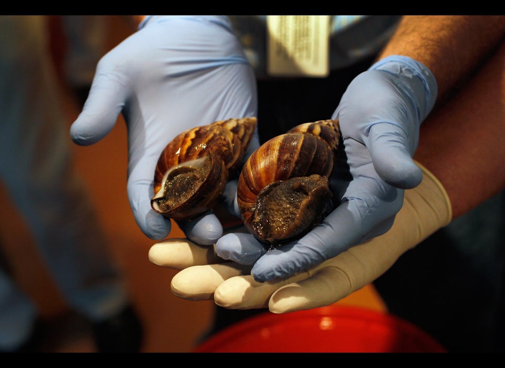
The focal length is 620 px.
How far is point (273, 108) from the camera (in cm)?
50.4
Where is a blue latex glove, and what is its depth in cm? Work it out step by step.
Position in the image: (168, 101)
Edge pixels: (137, 223), (193, 16)
Span in pixels = sqrt((193 - 137)^2 + (223 - 16)^2) = 214 px
Actual span: about 17.6 cm
Depth = focal length * actual span / span in pixels = 620 * 17.6 / 214 = 51.0 cm
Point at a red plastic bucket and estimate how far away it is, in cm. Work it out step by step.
Position in the image: (323, 335)
Edge pixels: (197, 347), (438, 343)
Span in pixels = sqrt((438 - 197)^2 + (347 - 343)^2) = 241 px
Actual span: about 24.2 cm
Depth = focal length * actual span / span in pixels = 620 * 24.2 / 241 = 62.3 cm
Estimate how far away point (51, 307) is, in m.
0.68
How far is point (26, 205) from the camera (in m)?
0.70
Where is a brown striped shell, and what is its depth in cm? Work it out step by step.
Position in the image: (289, 182)
Edge pixels: (256, 237), (325, 120)
Span in pixels = sqrt((325 - 256)^2 + (237 - 120)^2) = 136 px
Actual span: about 9.4 cm
Depth = focal length * actual span / span in pixels = 620 * 9.4 / 136 = 42.9 cm
